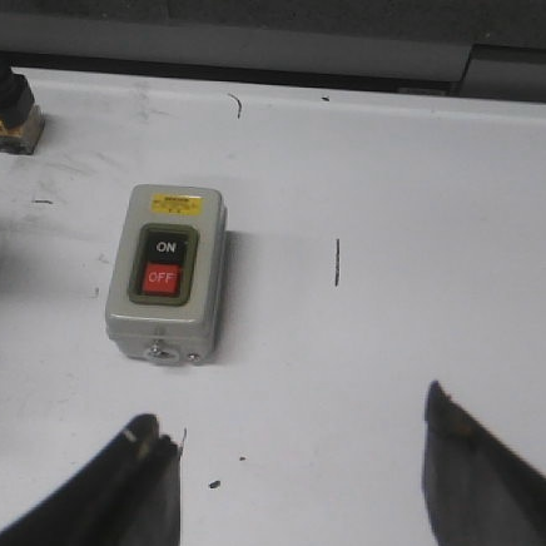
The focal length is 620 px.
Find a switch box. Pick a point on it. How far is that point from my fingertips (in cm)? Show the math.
Where the fingertips would meet: at (301, 455), depth ≈ 11.7 cm
Switch box: at (162, 301), depth ≈ 33.1 cm
Forward = object depth - fingertip depth = 33.1 - 11.7 = 21.4 cm
Right of the fingertips ≈ -6.9 cm
Down from the fingertips ≈ -2.4 cm
Distance = √(forward² + right² + down²) = √(21.4² + (-6.9)² + (-2.4)²) = 22.6 cm
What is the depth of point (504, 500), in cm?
7.9
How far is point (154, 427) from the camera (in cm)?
10.5
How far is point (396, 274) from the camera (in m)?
0.41
